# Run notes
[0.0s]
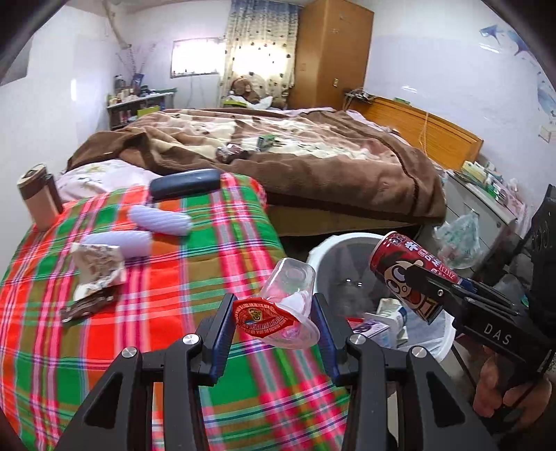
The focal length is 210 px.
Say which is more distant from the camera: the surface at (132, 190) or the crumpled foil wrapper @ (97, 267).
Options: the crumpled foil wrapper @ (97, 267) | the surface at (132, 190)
the surface at (132, 190)
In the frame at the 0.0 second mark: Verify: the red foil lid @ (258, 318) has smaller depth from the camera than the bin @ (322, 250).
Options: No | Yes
Yes
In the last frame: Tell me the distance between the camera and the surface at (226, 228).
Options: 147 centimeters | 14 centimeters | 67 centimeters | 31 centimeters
31 centimeters
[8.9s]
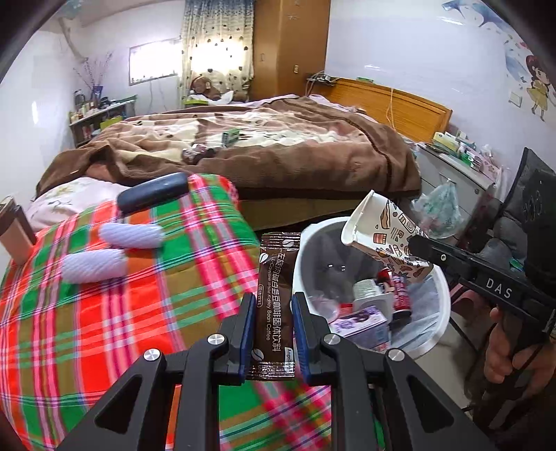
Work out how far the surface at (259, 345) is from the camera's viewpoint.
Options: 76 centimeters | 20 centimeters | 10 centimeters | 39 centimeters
10 centimeters
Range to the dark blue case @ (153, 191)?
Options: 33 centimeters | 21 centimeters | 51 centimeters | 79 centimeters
33 centimeters
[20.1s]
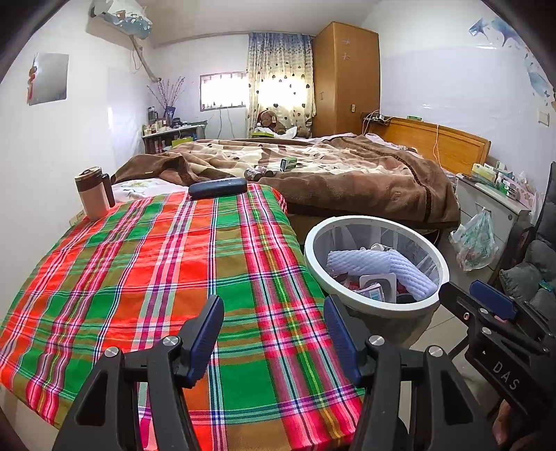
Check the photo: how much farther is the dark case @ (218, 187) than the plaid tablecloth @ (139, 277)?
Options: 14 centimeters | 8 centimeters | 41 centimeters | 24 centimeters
24 centimeters
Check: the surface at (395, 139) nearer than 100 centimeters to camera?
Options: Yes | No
No
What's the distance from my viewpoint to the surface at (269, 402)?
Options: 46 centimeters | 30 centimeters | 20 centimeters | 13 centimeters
13 centimeters
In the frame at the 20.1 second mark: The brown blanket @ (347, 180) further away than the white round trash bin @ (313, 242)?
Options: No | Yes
Yes
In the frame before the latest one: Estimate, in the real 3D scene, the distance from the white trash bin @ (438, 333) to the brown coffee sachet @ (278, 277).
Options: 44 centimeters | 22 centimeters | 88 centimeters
22 centimeters
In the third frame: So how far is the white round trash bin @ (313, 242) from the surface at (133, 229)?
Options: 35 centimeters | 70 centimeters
35 centimeters
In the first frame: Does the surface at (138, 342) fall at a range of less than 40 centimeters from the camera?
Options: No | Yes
Yes
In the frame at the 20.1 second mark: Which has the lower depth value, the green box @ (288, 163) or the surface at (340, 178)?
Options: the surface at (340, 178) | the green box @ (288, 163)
the surface at (340, 178)
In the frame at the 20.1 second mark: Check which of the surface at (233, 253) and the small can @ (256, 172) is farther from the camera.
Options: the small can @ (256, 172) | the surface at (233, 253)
the small can @ (256, 172)
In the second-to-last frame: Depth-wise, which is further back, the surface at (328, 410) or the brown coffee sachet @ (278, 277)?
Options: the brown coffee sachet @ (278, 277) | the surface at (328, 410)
the surface at (328, 410)
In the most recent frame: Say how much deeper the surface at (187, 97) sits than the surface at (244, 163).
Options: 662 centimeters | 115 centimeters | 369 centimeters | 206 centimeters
115 centimeters
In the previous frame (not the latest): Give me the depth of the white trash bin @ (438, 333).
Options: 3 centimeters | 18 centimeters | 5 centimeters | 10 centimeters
18 centimeters
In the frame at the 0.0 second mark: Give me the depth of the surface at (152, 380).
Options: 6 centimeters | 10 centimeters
6 centimeters
